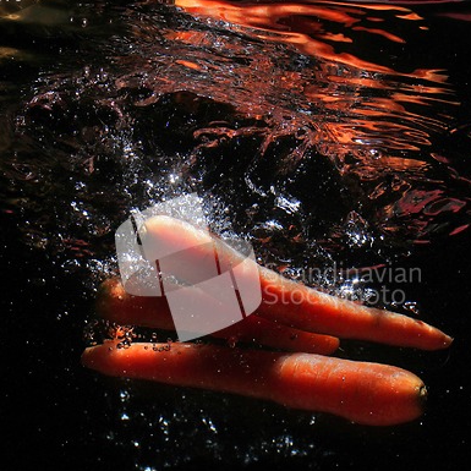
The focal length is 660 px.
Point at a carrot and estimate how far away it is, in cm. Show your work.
Location: (273, 378)
Edge pixels: (85, 351), (422, 398)
Size in the image = sqrt((422 - 85)^2 + (398 - 351)^2) = 340 px
Real size ≈ 17.5 cm
Depth = focal length * real size / size in the image = 660 * 17.5 / 340 = 34.0 cm
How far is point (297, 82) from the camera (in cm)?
34.6
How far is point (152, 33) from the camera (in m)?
0.33
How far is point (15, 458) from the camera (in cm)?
33.6
